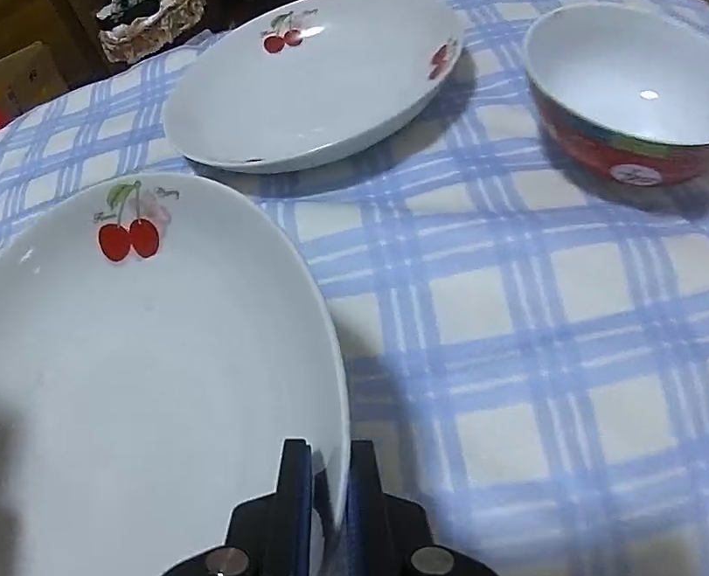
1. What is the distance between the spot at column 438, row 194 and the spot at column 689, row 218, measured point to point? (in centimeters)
11.9 centimeters
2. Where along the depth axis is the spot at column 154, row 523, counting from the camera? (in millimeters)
144 millimeters
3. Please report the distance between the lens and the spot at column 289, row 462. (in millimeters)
107 millimeters
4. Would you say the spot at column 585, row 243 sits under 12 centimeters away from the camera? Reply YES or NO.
NO
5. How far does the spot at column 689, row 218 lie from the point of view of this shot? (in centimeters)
21.0 centimeters
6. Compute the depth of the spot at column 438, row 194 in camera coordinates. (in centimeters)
24.4 centimeters
